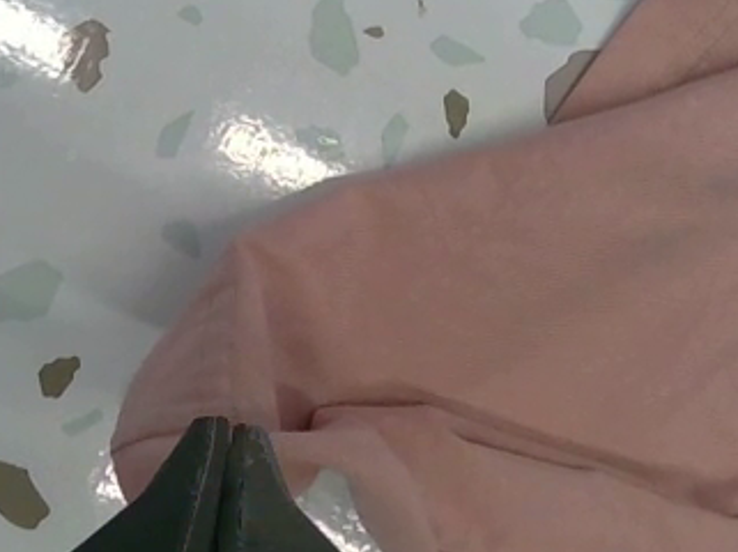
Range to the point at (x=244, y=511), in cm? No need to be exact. 10 cm or so.
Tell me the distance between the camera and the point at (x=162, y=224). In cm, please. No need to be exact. Looks like 22 cm.
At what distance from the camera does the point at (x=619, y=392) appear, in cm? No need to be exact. Maybe 27 cm.
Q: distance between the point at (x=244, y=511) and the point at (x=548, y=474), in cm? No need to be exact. It's about 17 cm.
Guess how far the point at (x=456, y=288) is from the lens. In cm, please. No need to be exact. Around 24 cm.
